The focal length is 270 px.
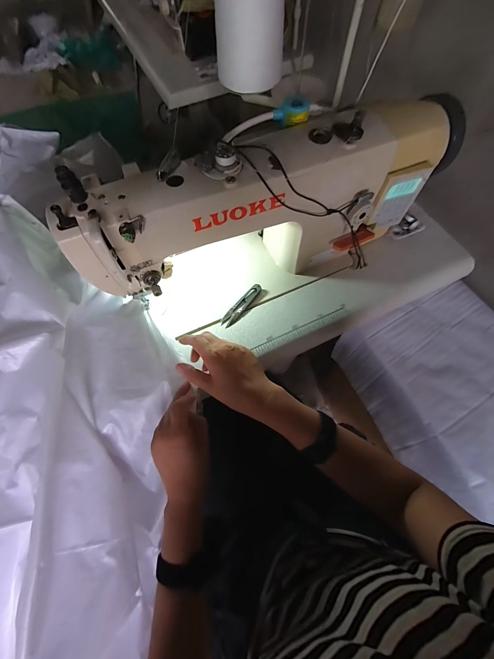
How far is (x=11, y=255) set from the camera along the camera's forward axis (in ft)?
1.310

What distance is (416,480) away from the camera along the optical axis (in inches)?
12.70

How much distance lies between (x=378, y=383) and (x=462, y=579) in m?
0.500

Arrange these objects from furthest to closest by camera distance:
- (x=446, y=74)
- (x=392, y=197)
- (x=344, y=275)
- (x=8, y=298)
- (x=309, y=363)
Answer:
(x=309, y=363), (x=446, y=74), (x=344, y=275), (x=392, y=197), (x=8, y=298)

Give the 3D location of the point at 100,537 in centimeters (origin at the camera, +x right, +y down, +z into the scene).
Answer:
(-19.6, 27.8, 35.7)

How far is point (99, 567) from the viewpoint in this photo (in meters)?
0.344

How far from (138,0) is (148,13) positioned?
0.142 metres

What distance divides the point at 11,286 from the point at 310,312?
47.8cm

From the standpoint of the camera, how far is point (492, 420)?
57.8 cm

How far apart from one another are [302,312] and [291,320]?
2.8cm

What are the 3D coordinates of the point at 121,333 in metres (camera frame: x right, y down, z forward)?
(-0.212, 0.007, 0.451)

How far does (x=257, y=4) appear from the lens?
52.0cm

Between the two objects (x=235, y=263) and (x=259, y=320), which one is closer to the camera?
(x=259, y=320)

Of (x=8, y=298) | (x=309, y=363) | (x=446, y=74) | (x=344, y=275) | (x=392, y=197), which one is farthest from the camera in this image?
(x=309, y=363)

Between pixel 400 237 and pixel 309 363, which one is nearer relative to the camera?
pixel 400 237

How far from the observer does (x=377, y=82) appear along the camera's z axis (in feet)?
2.522

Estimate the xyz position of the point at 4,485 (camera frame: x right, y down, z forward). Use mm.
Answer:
(-319, 205, 350)

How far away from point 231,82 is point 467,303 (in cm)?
83.2

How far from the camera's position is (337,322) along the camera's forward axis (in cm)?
48.7

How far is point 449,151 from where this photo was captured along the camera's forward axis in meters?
0.419

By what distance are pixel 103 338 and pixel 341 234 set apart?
17.71 inches

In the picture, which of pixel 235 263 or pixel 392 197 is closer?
pixel 392 197

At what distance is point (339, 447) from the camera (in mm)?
332
